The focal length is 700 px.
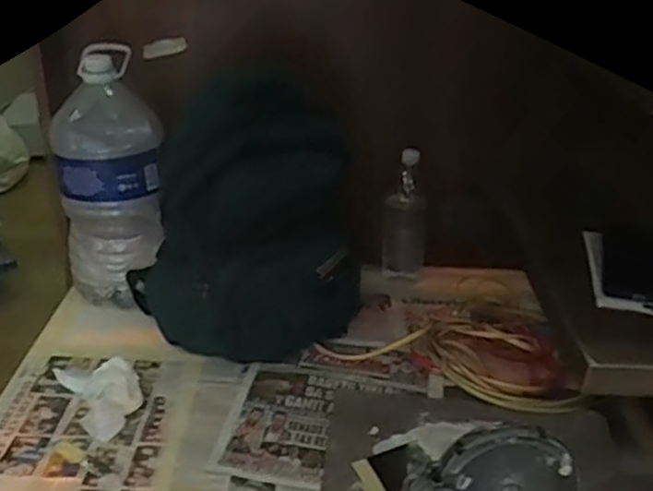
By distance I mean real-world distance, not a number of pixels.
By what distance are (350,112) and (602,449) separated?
0.708m

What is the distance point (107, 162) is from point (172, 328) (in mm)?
288

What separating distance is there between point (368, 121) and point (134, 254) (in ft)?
1.586

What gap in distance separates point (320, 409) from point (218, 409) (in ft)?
0.479

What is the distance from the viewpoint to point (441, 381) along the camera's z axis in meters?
1.057

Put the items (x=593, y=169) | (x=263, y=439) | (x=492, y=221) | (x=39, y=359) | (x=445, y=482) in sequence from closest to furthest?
1. (x=445, y=482)
2. (x=593, y=169)
3. (x=263, y=439)
4. (x=39, y=359)
5. (x=492, y=221)

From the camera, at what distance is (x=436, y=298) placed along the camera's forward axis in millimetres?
1309

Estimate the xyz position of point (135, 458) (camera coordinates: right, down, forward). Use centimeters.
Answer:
(-24.8, 27.5, 90.2)

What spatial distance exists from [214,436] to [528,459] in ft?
1.793

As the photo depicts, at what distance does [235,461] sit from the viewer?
0.902 m

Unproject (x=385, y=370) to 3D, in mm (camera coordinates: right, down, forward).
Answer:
(93, 195, 1090)

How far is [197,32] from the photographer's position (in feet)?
4.021

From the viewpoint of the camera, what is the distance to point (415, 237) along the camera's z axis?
4.431ft

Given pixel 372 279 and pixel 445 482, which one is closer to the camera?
pixel 445 482

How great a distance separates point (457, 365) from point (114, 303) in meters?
0.590

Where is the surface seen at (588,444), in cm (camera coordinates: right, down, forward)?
(36.1, 27.3, 95.8)

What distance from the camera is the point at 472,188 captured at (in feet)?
3.926

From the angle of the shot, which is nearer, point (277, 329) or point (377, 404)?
point (377, 404)

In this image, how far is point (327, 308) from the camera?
1120 millimetres

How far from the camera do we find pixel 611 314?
0.823 meters

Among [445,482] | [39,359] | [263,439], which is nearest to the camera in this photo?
[445,482]

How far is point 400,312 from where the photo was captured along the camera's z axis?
1.248 m

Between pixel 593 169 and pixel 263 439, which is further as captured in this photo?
pixel 263 439
